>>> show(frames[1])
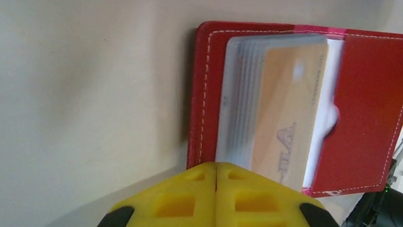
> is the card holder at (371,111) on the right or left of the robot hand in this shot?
Right.
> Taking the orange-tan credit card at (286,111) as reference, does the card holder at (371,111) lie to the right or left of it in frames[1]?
Right.
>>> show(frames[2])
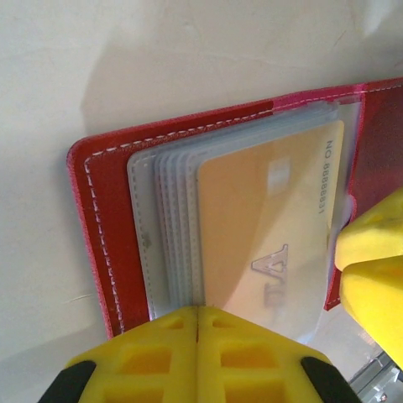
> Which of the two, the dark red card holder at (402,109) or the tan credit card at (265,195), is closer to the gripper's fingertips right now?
The tan credit card.
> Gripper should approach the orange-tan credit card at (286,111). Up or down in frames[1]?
Up.
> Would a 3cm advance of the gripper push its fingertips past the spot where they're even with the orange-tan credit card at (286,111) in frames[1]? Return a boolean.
True
